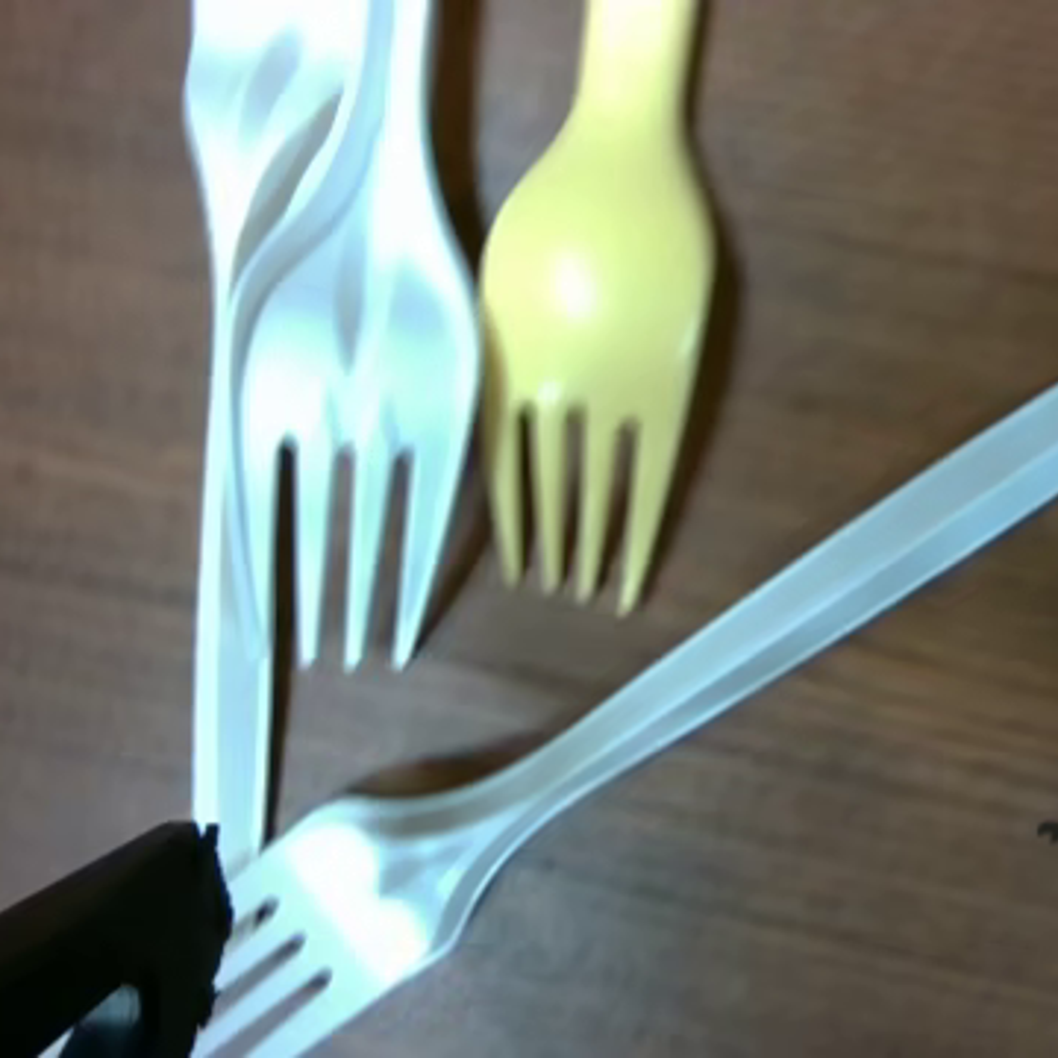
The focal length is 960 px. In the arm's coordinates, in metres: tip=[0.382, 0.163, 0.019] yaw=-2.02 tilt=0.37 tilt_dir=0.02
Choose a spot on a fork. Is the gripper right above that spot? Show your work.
Fork: at (362, 886)
Where the gripper would land: (695, 762)
Gap right in the image ≈ -0.045 m
Gap up in the image ≈ -0.020 m
Image right, in the arm's axes = (cos(yaw), sin(yaw)) = (cos(-2.02), sin(-2.02)) = (-0.434, -0.901)
Image up, in the arm's axes = (-sin(yaw), cos(yaw)) = (0.901, -0.434)
Move = gap right × image right + gap up × image up = -0.045 × (-0.434, -0.901) + (-0.020) × (0.901, -0.434) = (0.002, 0.049) m
Target = tip + move = (0.382, 0.163) + (0.002, 0.049) = (0.384, 0.212) m
Distance to move = √(0.002² + 0.049²) = 0.049 m
Lined up (within 0.02 m)? 0.049 ≥ 0.02, so no
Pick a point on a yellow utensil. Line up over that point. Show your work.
Yellow utensil: at (598, 248)
Where the gripper would land: (695, 762)
Gap right in the image ≈ -0.009 m
Gap up in the image ≈ 0.063 m
Image right, in the arm's axes = (cos(yaw), sin(yaw)) = (cos(-2.02), sin(-2.02)) = (-0.434, -0.901)
Image up, in the arm's axes = (-sin(yaw), cos(yaw)) = (0.901, -0.434)
Move = gap right × image right + gap up × image up = -0.009 × (-0.434, -0.901) + 0.063 × (0.901, -0.434) = (0.061, -0.019) m
Target = tip + move = (0.382, 0.163) + (0.061, -0.019) = (0.443, 0.144) m
Distance to move = √(0.061² + (-0.019)²) = 0.064 m
Lined up to begin with (within 0.02 m)? 0.064 ≥ 0.02, so no
